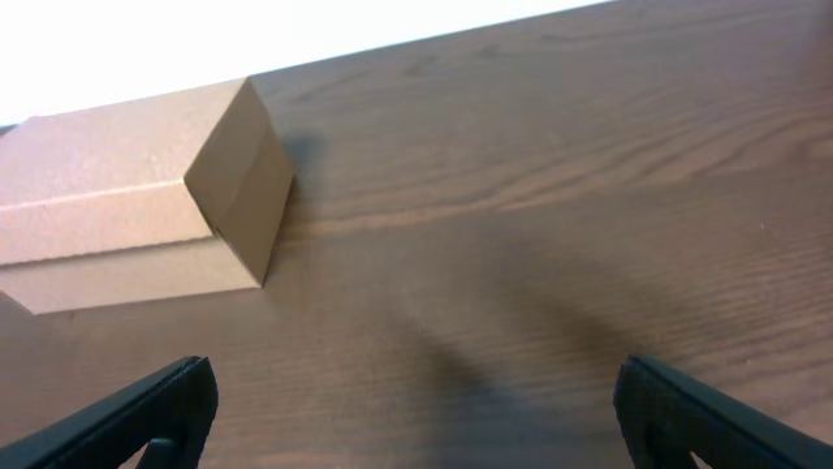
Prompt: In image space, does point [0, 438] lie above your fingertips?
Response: no

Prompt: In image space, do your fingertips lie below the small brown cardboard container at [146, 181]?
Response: yes

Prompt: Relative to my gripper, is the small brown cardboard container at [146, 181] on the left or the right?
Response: left

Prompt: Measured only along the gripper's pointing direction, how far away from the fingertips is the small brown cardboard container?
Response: approximately 6.1 inches

